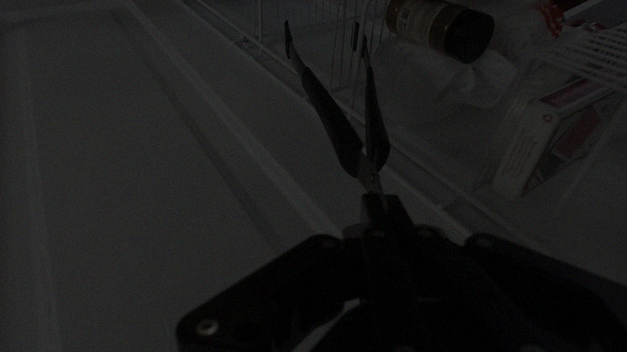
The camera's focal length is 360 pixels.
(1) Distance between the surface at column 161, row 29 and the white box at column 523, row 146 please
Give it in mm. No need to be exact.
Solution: 554
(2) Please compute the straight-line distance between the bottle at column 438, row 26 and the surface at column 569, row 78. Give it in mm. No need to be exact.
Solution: 152
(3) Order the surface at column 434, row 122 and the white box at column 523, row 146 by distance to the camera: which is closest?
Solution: white box at column 523, row 146
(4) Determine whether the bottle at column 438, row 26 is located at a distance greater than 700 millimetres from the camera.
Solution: No.
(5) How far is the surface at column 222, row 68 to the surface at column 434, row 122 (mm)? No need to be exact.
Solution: 272
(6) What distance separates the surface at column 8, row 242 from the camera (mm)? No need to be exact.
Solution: 257
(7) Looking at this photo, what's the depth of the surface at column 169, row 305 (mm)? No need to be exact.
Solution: 221
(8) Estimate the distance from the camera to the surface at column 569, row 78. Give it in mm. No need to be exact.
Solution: 213
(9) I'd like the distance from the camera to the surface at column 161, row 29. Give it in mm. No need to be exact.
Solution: 566
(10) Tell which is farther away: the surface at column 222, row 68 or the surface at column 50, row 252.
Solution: surface at column 222, row 68
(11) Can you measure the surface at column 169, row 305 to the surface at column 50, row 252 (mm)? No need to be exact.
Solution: 103
